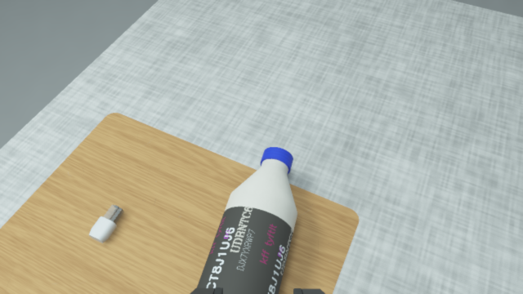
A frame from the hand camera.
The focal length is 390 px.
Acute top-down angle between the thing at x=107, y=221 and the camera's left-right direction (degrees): 66
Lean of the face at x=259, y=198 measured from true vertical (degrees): 89
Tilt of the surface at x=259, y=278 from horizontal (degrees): 32
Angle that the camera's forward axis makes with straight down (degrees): 36
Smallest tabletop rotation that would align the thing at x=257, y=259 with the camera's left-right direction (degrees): 75
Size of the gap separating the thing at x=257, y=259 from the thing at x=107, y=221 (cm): 10.3
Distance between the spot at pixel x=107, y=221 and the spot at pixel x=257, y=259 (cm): 15.8
